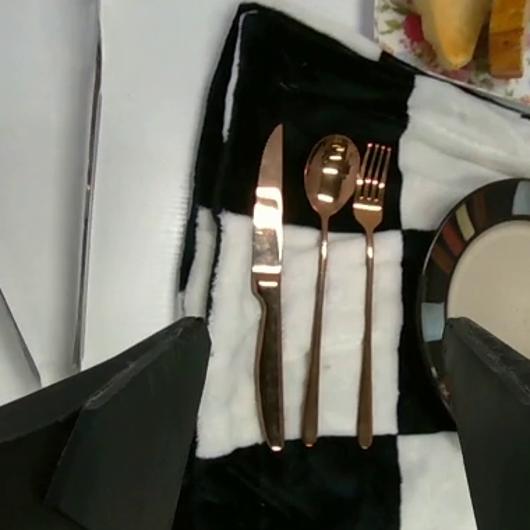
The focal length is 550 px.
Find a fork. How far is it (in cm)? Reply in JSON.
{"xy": [375, 163], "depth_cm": 40.2}
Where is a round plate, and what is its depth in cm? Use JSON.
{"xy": [525, 261], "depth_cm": 44.4}
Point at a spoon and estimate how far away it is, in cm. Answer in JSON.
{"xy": [332, 166], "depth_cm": 37.2}
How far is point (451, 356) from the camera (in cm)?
14.1
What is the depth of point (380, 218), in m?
0.401
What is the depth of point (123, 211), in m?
0.337
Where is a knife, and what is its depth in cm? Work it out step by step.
Position in the image: (267, 208)
Opposite edges: (266, 141), (268, 444)
Size in pixels = √((268 - 266)² + (444 - 141)²) = 303 px
Real size ≈ 19.8 cm
Distance = focal length × real size / size in pixels = 550 × 19.8 / 303 = 35.9 cm
